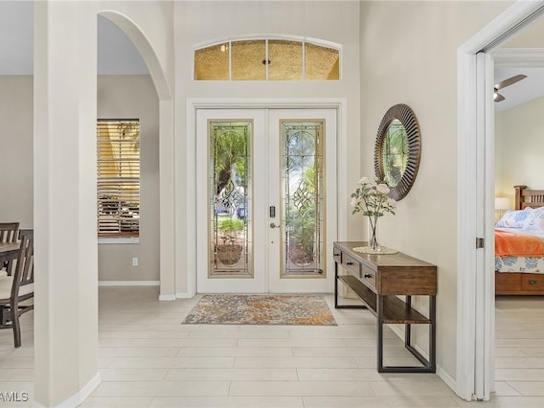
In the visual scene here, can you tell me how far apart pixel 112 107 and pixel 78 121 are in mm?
3288

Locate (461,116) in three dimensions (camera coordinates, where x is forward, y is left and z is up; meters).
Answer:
(2.19, -1.13, 0.52)

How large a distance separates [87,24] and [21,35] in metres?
2.69

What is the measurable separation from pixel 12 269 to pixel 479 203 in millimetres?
4787

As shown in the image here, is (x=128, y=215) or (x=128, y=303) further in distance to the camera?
(x=128, y=215)

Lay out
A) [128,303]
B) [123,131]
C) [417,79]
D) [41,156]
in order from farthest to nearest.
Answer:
[123,131]
[128,303]
[417,79]
[41,156]

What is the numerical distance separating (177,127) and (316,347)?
2990 millimetres

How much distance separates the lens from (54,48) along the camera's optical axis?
2.00 m

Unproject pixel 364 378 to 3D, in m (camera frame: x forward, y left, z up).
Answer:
(2.42, -0.61, -1.16)

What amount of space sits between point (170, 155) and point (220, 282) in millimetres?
1690

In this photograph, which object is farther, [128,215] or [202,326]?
[128,215]

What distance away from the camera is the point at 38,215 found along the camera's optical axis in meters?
1.99

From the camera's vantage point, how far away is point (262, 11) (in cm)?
448

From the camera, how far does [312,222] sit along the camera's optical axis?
463 cm

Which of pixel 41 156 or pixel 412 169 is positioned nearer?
pixel 41 156

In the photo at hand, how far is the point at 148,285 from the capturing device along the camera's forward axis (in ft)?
16.8

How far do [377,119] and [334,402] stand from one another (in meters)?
2.76

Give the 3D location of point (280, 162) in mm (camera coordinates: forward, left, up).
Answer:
(4587, -102, 525)

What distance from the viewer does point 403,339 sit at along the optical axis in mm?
3110

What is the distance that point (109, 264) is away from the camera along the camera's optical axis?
16.8ft

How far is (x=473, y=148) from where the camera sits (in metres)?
2.15

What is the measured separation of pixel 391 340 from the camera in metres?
3.12

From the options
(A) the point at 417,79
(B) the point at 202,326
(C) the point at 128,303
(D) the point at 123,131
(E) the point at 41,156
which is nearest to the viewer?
(E) the point at 41,156
